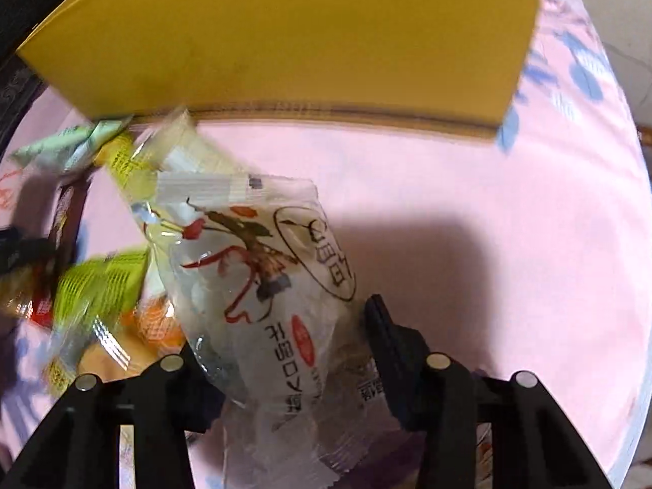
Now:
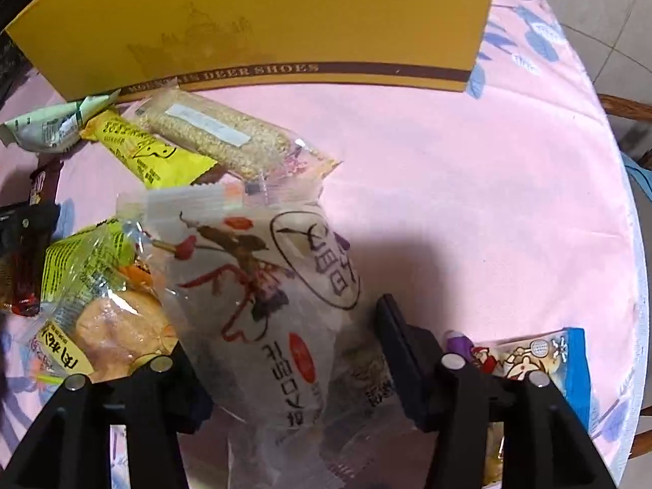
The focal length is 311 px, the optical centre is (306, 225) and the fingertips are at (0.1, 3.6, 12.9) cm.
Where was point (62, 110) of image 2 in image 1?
[74, 137]
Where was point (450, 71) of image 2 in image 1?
[478, 121]
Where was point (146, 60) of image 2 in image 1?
[161, 84]
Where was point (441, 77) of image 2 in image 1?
[468, 124]
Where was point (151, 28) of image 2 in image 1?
[166, 51]
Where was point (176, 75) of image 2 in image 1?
[190, 105]
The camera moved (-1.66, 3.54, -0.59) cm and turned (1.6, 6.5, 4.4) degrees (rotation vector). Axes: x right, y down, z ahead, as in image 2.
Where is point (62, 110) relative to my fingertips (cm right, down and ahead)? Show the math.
Same point in image 1: (74, 137)
Lens distortion: too large to triangulate
Depth by eye ~ 15.7 cm
Right of the camera ~ -17.2 cm
Down from the camera ~ -8.1 cm
From the fingertips = (right, down, depth) - fingertips = (-17.2, -8.1, 15.7) - (0.1, 3.6, 12.9) = (-17.3, -11.7, 2.8) cm
Is that point where the fingertips would close? no
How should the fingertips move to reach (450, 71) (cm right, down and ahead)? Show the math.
Same point in image 1: (478, 121)
Lens distortion: too large to triangulate
Depth by eye ~ 14.9 cm
Right of the camera ~ 8.3 cm
Down from the camera ~ -8.9 cm
From the fingertips = (right, down, depth) - fingertips = (8.3, -8.9, 14.9) - (0.1, 3.6, 12.9) = (8.2, -12.5, 2.0) cm
Is that point where the fingertips would close? no
